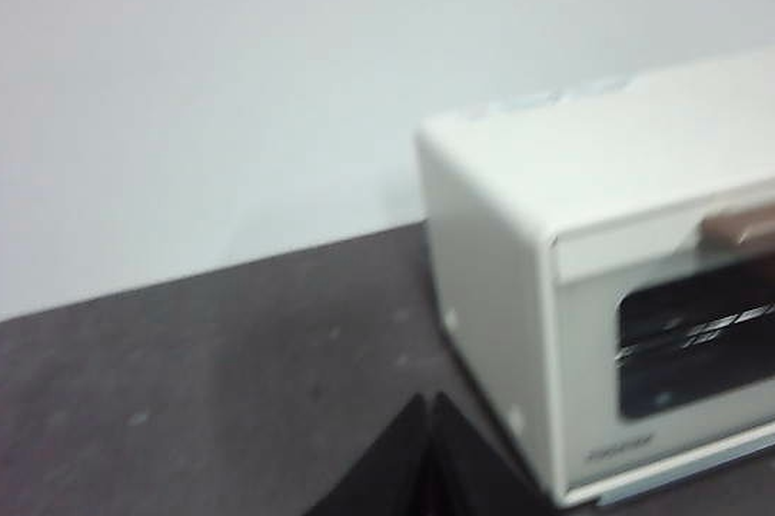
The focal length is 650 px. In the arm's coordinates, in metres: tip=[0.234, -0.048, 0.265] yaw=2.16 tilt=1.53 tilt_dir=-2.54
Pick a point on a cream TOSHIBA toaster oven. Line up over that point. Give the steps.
Cream TOSHIBA toaster oven: pixel (506, 255)
Going straight down, the gripper lands: below the image
Gap right in the image ≈ 0.027 m
Gap up in the image ≈ 0.195 m
Image right, in the arm's axes = (cos(yaw), sin(yaw)) = (cos(2.16), sin(2.16)) = (-0.556, 0.831)
Image up, in the arm's axes = (-sin(yaw), cos(yaw)) = (-0.831, -0.556)
Move = gap right × image right + gap up × image up = 0.027 × (-0.556, 0.831) + 0.195 × (-0.831, -0.556) = (-0.177, -0.086) m
Target = tip + move = (0.234, -0.048) + (-0.177, -0.086) = (0.057, -0.134) m
Length of the move = √((-0.177)² + (-0.086)²) = 0.197 m
Already lined up (within 0.02 m)? 0.197 ≥ 0.02, so no
